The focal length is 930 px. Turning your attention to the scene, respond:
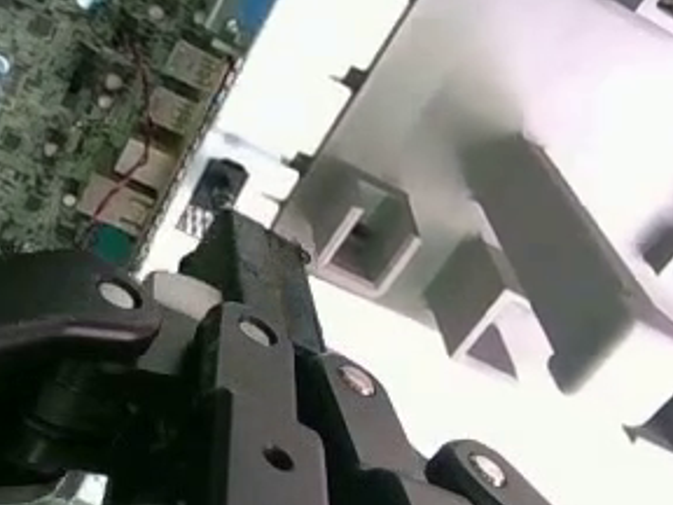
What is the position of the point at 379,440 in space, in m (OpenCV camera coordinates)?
(0.005, 0.023, 0.113)

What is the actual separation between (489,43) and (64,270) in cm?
27.9

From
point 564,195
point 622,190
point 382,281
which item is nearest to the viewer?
point 564,195

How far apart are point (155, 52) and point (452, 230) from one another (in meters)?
0.145

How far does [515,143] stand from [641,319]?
0.137 metres

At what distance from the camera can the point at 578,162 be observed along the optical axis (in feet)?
1.272

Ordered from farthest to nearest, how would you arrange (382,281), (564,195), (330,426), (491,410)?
(491,410)
(382,281)
(564,195)
(330,426)

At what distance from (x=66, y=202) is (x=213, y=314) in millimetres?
254

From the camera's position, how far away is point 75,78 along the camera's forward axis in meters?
0.328

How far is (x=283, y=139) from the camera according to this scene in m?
0.194

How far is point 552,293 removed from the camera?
0.991 feet

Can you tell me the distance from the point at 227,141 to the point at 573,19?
0.209 metres

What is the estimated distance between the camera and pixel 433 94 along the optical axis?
0.368m

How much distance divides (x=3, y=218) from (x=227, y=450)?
0.298 meters

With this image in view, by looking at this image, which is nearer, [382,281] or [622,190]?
[382,281]

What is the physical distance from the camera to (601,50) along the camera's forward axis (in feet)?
1.205

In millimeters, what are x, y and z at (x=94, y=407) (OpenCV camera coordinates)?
(-28, 18, 104)

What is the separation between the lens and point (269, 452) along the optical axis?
0.094 metres

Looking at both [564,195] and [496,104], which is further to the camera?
[496,104]

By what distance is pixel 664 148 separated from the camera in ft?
1.275

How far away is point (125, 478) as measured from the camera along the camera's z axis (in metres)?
0.107

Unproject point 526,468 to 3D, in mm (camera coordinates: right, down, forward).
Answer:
(92, 107, 469)

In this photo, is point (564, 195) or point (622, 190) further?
point (622, 190)
